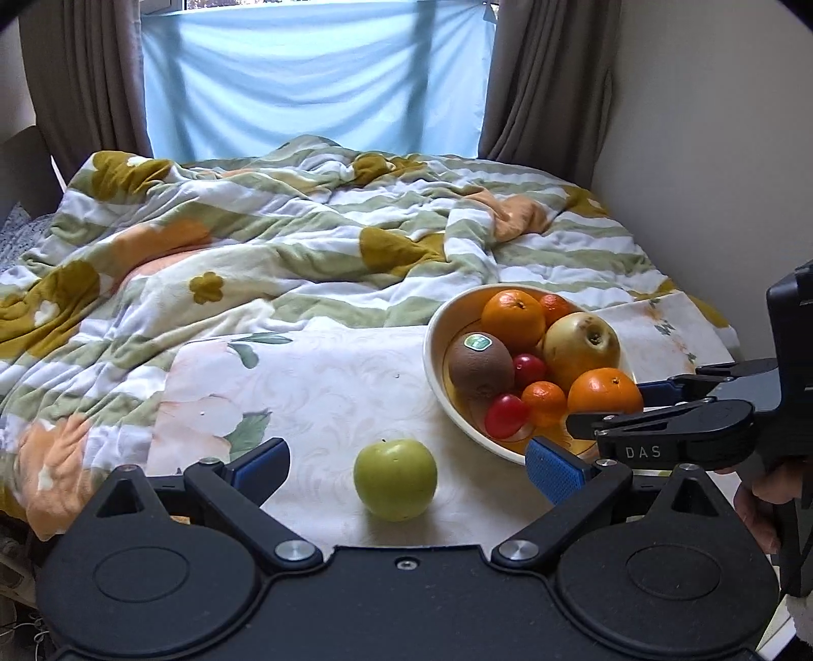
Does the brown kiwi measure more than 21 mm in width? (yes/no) Yes.
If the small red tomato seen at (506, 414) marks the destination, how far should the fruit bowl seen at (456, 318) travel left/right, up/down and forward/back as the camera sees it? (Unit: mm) 28 right / 77 down / 75 back
